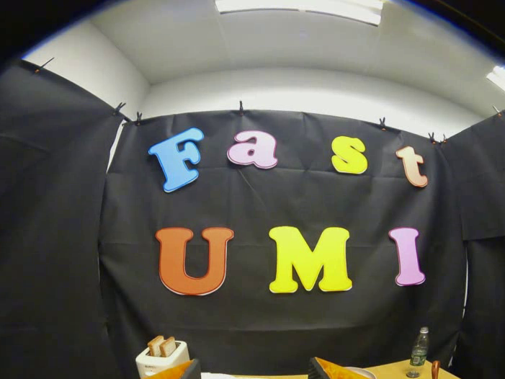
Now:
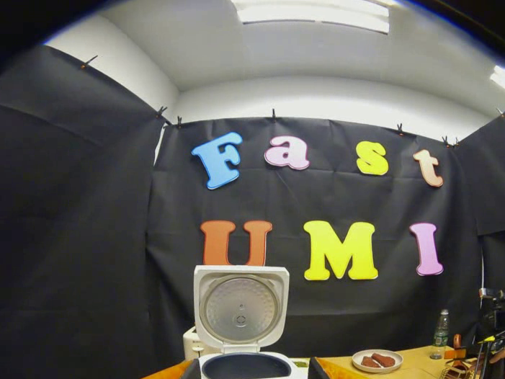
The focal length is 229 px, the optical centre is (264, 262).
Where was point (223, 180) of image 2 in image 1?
[181, 182]
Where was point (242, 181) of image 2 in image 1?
[201, 182]
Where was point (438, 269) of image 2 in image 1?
[419, 278]
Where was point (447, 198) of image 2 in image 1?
[431, 200]
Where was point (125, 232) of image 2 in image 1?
[77, 244]
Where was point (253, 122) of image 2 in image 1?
[217, 116]
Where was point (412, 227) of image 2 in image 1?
[391, 232]
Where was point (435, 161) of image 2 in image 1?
[420, 159]
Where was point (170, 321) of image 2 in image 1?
[130, 336]
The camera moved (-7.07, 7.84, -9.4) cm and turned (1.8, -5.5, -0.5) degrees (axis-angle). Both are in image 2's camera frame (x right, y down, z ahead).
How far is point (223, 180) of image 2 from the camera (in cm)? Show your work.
Same point in image 1: (181, 182)
Lens distortion: too large to triangulate
Estimated depth ≈ 101.2 cm
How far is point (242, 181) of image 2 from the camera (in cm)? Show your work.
Same point in image 1: (201, 182)
Lens distortion: too large to triangulate
Estimated depth ≈ 101.6 cm
